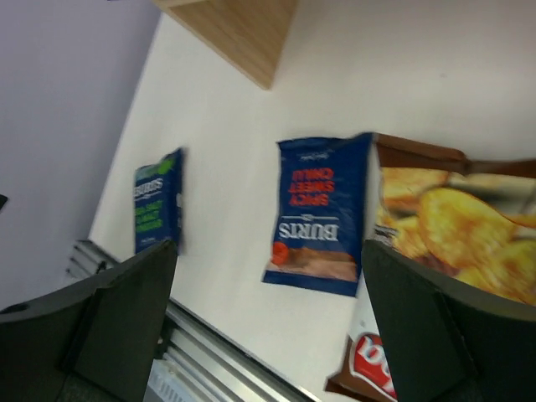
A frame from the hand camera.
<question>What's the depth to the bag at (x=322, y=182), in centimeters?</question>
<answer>About 40.9 centimeters</answer>
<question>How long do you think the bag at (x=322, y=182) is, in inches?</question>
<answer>About 7.6 inches</answer>
